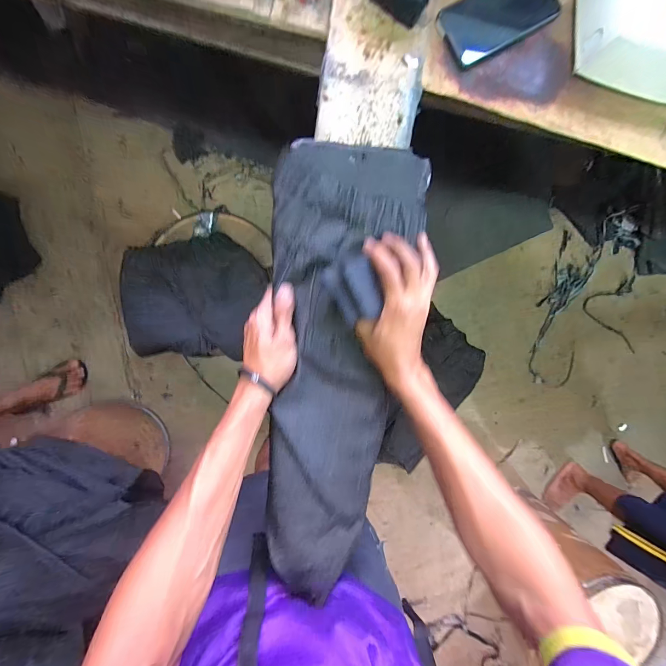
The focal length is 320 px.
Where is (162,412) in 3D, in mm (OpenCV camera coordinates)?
(-638, 298, 1205)

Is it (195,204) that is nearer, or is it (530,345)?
(195,204)

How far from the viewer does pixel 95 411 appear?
1.072 m

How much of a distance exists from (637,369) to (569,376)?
12.47 inches

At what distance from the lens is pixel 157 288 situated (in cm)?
76.7

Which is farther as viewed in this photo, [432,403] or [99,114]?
[99,114]

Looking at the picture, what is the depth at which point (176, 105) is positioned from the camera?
3.409 feet

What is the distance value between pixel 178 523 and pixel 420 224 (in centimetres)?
40.7

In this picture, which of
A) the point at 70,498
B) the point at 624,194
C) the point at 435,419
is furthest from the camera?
the point at 624,194

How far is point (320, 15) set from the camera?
39.0cm

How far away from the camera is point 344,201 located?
0.381 meters

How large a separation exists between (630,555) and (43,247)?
7.041ft

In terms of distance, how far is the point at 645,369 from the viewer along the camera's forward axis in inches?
55.62

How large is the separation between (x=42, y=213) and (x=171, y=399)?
74.2 cm

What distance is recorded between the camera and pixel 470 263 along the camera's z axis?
1.290m

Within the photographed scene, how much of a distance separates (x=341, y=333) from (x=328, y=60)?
329 millimetres

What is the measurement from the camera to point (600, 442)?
4.690 feet

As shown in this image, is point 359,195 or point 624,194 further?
point 624,194

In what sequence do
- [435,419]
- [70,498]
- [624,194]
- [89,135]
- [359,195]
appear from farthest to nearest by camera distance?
[624,194] > [89,135] > [70,498] > [359,195] > [435,419]

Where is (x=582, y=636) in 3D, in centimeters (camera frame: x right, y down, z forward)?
(18.5, 22.6, 23.9)

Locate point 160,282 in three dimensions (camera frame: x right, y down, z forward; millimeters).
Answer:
(-408, -119, 763)

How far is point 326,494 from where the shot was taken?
404 mm

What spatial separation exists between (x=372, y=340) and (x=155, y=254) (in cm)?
63.3
